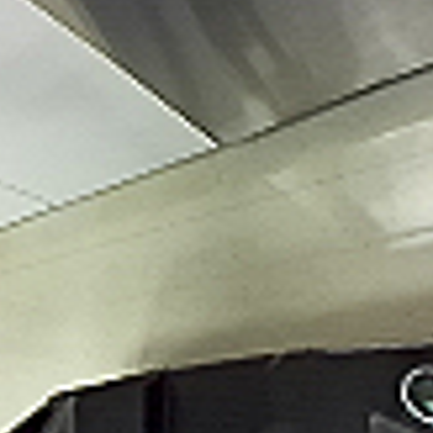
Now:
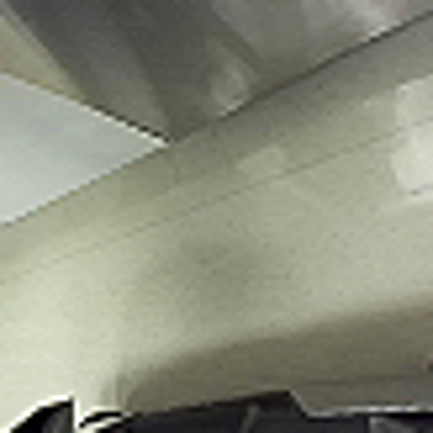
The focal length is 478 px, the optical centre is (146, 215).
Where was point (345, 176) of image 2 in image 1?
[368, 189]
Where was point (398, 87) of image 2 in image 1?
[421, 118]
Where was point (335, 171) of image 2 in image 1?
[360, 184]
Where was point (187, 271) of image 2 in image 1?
[218, 261]
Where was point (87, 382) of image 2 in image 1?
[111, 356]
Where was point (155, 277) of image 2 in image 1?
[187, 265]
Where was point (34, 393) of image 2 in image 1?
[54, 368]
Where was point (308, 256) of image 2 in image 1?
[329, 254]
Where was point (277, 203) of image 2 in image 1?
[306, 207]
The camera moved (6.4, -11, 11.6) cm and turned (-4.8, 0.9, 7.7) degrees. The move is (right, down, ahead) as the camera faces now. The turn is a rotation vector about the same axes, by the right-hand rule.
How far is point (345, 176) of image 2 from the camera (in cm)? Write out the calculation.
In image 1: (368, 189)
Lens distortion: small
Without the rotation = (368, 189) rotated by (4.8, -0.9, -7.7) degrees = (353, 120)
Shift in y = 120 - 176 = -56 px
Pixels from centre = 120 - 215 = -95 px
Depth = (focal length * move down - pixels from centre * move ahead) / shift = (478 * (-11) - (-95) * 11.6) / (-56) = (-5258 - (-1102)) / (-56) = -4156 / (-56) = 74.2 cm
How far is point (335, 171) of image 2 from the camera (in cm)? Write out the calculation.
In image 1: (360, 184)
Lens distortion: small
Without the rotation = (360, 184) rotated by (4.8, -0.9, -7.7) degrees = (345, 116)
Shift in y = 116 - 171 = -55 px
Pixels from centre = 116 - 215 = -99 px
Depth = (focal length * move down - pixels from centre * move ahead) / shift = (478 * (-11) - (-99) * 11.6) / (-55) = (-5258 - (-1148.4)) / (-55) = -4109.6 / (-55) = 74.7 cm
